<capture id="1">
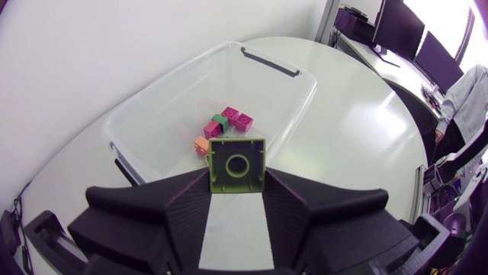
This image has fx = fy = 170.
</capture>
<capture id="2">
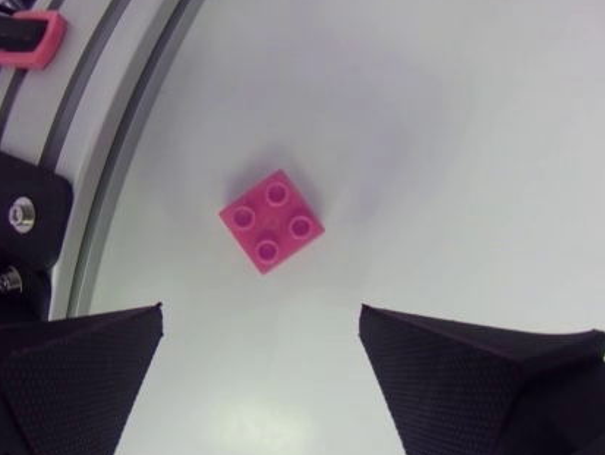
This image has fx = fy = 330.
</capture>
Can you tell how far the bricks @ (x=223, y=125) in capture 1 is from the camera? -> ~0.367 meters
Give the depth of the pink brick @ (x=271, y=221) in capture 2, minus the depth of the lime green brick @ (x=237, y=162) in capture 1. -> 0.033 meters
